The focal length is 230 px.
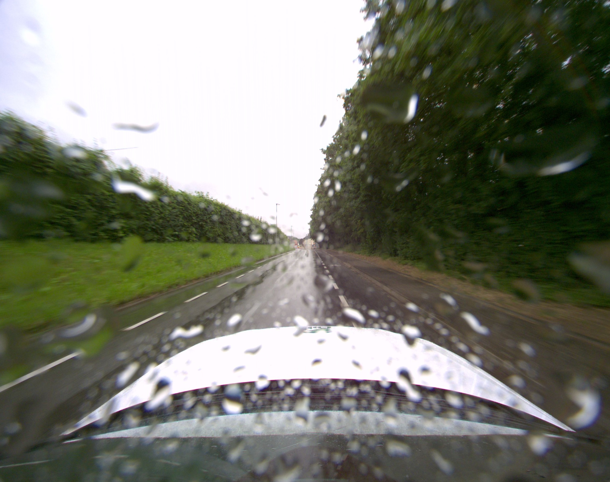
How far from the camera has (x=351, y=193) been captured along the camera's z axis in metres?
13.9

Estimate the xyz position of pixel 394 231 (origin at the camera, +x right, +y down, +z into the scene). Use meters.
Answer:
(5.14, -0.46, 13.78)

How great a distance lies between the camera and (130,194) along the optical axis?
9.97 m

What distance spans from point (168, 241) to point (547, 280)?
1578cm

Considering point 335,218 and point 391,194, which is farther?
point 335,218

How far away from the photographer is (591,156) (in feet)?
12.7

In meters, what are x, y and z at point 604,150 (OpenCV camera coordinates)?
(4.82, -1.43, 3.72)

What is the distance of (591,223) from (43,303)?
10.4 metres

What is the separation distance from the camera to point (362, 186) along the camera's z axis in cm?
1251

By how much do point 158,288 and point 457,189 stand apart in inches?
367

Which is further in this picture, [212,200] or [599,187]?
[212,200]

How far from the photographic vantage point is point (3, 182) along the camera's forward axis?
19.1ft

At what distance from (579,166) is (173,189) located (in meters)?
15.1

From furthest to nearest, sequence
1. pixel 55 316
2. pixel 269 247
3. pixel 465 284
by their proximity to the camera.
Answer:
1. pixel 269 247
2. pixel 465 284
3. pixel 55 316

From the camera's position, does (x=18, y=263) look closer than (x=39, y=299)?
No

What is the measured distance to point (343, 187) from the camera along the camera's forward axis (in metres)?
14.8

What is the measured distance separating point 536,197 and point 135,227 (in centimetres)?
1351

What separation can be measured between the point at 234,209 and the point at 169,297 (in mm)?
19047

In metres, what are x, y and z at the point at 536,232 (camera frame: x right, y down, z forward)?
(5.03, -0.15, 5.05)

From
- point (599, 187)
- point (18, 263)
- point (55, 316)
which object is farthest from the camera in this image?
point (18, 263)

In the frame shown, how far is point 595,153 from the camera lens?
3.79 meters

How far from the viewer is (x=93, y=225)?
27.0 feet

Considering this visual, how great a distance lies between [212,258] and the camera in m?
13.2
